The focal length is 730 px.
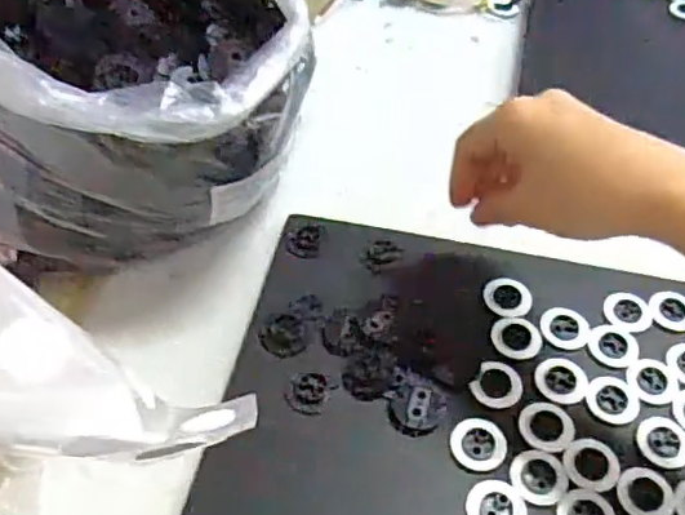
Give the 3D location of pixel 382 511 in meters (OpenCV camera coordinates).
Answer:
(0.019, 0.122, 0.349)

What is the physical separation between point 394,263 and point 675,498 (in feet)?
0.65

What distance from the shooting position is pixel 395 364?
39.7cm

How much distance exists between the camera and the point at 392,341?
405mm

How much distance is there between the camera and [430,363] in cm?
39.7

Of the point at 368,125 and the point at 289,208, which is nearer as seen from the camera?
the point at 289,208

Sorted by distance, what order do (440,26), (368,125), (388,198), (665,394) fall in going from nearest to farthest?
(665,394) → (388,198) → (368,125) → (440,26)

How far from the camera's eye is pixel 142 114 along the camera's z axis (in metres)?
0.35

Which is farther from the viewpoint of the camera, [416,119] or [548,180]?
[416,119]

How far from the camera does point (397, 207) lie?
1.581ft

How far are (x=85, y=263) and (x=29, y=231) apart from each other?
0.03 metres

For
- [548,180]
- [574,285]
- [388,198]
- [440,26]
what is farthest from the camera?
[440,26]

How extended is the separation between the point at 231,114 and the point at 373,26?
1.036 feet

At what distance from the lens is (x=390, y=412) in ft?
1.25

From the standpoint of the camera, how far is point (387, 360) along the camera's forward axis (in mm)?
398

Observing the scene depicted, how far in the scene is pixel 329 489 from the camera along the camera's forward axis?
1.167ft

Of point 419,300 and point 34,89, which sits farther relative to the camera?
point 419,300

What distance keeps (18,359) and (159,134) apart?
0.16 metres

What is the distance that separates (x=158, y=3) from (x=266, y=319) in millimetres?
194

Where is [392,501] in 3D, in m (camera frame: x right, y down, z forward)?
(0.025, 0.118, 0.352)

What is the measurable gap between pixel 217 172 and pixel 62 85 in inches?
3.21

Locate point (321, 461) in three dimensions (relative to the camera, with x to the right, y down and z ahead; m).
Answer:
(-0.010, 0.101, 0.363)

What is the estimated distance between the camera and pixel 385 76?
0.59m
